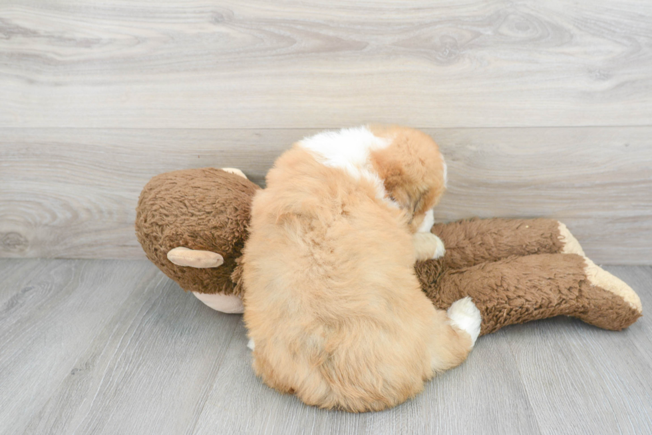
Taking its longest dimension, the brown plush toy near <467, 267> measures about 47.0 cm.
By my estimate, the brown plush toy near <467, 267> is 57.3 cm from the camera.
